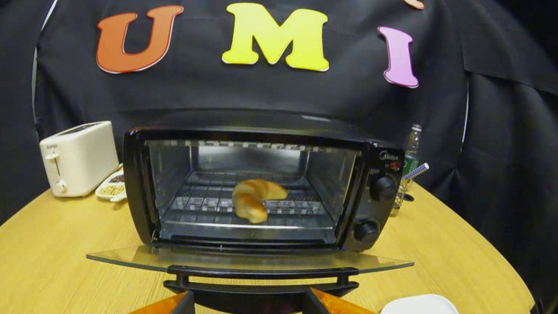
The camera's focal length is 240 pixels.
**Which lies at the greater depth: the oven @ <263, 184> or the point at <359, 204>?**
The oven @ <263, 184>

**Which lies at the greater depth: the point at <230, 296> or the point at <141, 83>?**
The point at <141, 83>

**Which lies at the greater depth: the point at <104, 302> or the point at <294, 36>?**
The point at <294, 36>

**Which lies at the greater depth: the point at <263, 165> or the point at <136, 74>?**
The point at <136, 74>

**How far does the point at <136, 74> sit from the point at <104, 302>?**
25.8 in

